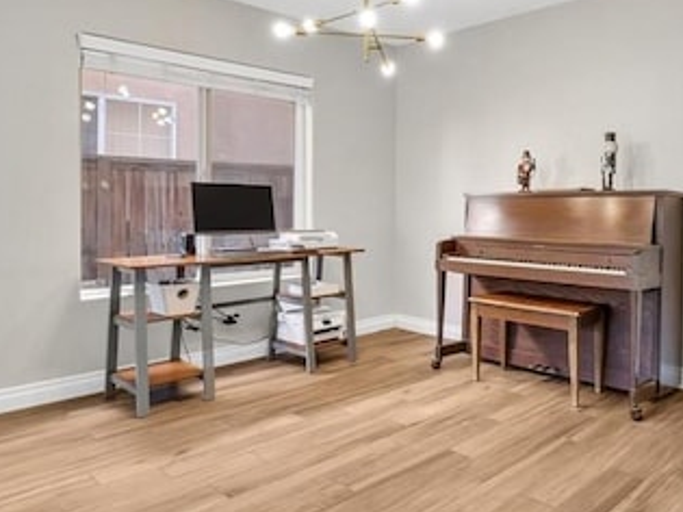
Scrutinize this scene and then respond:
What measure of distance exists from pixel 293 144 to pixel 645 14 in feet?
9.14

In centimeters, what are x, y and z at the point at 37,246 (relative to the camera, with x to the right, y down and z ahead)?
(-164, -8, 378)

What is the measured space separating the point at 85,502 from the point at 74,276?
5.40ft

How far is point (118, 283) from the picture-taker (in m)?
3.86

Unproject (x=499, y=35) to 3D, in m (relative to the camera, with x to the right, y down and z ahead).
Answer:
(1.24, -1.72, 4.40)

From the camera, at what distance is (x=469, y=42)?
4.64 meters

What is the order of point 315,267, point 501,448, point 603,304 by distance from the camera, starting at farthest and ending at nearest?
point 315,267 → point 603,304 → point 501,448

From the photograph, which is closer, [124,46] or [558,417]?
[558,417]

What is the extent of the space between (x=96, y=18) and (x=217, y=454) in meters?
2.63

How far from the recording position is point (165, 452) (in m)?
3.03

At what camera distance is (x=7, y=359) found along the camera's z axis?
373 centimetres

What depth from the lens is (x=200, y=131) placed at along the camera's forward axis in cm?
443

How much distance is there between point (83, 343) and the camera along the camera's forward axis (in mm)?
3986

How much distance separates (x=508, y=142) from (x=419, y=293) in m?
1.56

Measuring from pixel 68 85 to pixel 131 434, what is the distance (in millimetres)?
2001

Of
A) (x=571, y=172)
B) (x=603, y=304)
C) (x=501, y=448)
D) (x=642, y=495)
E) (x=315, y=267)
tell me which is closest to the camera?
(x=642, y=495)

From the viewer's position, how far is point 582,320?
3248 millimetres

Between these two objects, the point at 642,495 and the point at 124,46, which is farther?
the point at 124,46

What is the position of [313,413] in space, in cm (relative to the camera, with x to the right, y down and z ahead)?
(-11, 83, 341)

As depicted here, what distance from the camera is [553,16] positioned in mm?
3989

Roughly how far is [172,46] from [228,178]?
1.00 m

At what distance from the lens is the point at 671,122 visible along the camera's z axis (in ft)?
11.1

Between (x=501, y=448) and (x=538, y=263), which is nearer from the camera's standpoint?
(x=501, y=448)
